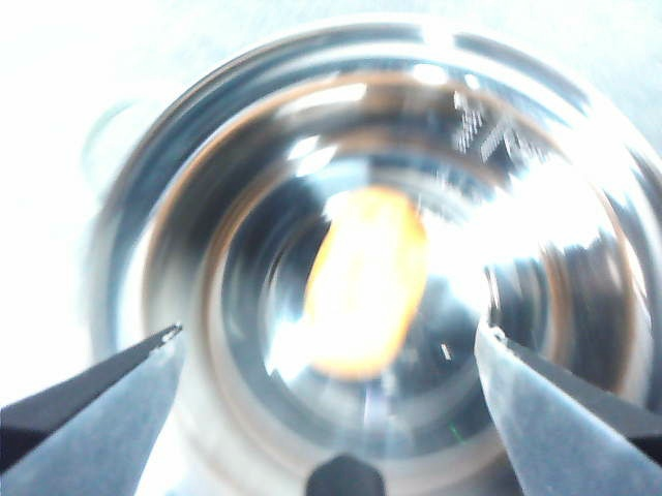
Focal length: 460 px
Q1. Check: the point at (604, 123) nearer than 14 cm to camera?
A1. no

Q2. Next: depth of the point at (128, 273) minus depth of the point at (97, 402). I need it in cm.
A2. Something like 11.5 cm.

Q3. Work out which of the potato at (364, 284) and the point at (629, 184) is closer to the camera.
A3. The point at (629, 184) is in front.

